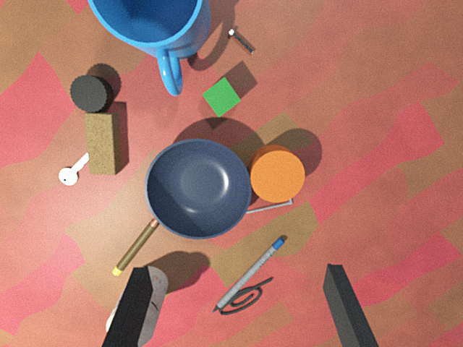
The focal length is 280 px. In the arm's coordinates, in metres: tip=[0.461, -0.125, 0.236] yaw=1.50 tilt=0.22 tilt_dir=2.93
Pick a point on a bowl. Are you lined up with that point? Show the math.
Bowl: at (197, 189)
Going straight down, the gripper lands at: (229, 153)
Error right in the image ≈ -0.040 m
Error up in the image ≈ -0.048 m
Image right, in the arm's axes = (cos(yaw), sin(yaw)) = (cos(1.50), sin(1.50)) = (0.071, 0.997)
Image up, in the arm's axes = (-sin(yaw), cos(yaw)) = (-0.997, 0.071)
Move = error right * image right + error up * image up = -0.040 * (0.071, 0.997) + (-0.048) * (-0.997, 0.071) = (0.045, -0.043) m
New position = tip + move = (0.461, -0.125) + (0.045, -0.043) = (0.506, -0.168) m
Length of the move = sqrt(0.045^2 + (-0.043)^2) = 0.062 m
Lined up (within 0.02 m)? 0.062 >= 0.02, so no
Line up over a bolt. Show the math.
Bolt: at (239, 40)
Going straight down, the gripper lands at: (229, 153)
Error right in the image ≈ 0.015 m
Error up in the image ≈ 0.118 m
Image right, in the arm's axes = (cos(yaw), sin(yaw)) = (cos(1.50), sin(1.50)) = (0.071, 0.997)
Image up, in the arm's axes = (-sin(yaw), cos(yaw)) = (-0.997, 0.071)
Move = error right * image right + error up * image up = 0.015 * (0.071, 0.997) + 0.118 * (-0.997, 0.071) = (-0.117, 0.023) m
New position = tip + move = (0.461, -0.125) + (-0.117, 0.023) = (0.344, -0.102) m
Length of the move = sqrt((-0.117)^2 + 0.023^2) = 0.119 m
Lined up before the move (within 0.02 m)? 0.119 >= 0.02, so no
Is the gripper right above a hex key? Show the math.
Hex key: at (270, 207)
Going straight down, the gripper lands at: (229, 153)
Error right in the image ≈ 0.051 m
Error up in the image ≈ -0.076 m
Image right, in the arm's axes = (cos(yaw), sin(yaw)) = (cos(1.50), sin(1.50)) = (0.071, 0.997)
Image up, in the arm's axes = (-sin(yaw), cos(yaw)) = (-0.997, 0.071)
Move = error right * image right + error up * image up = 0.051 * (0.071, 0.997) + (-0.076) * (-0.997, 0.071) = (0.079, 0.045) m
New position = tip + move = (0.461, -0.125) + (0.079, 0.045) = (0.540, -0.080) m
Length of the move = sqrt(0.079^2 + 0.045^2) = 0.091 m
Lined up (within 0.02 m)? 0.091 >= 0.02, so no
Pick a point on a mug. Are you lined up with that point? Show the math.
Mug: at (158, 28)
Going straight down, the gripper lands at: (229, 153)
Error right in the image ≈ -0.069 m
Error up in the image ≈ 0.131 m
Image right, in the arm's axes = (cos(yaw), sin(yaw)) = (cos(1.50), sin(1.50)) = (0.071, 0.997)
Image up, in the arm's axes = (-sin(yaw), cos(yaw)) = (-0.997, 0.071)
Move = error right * image right + error up * image up = -0.069 * (0.071, 0.997) + 0.131 * (-0.997, 0.071) = (-0.136, -0.059) m
New position = tip + move = (0.461, -0.125) + (-0.136, -0.059) = (0.325, -0.184) m
Length of the move = sqrt((-0.136)^2 + (-0.059)^2) = 0.148 m
Lined up (within 0.02 m)? 0.148 >= 0.02, so no
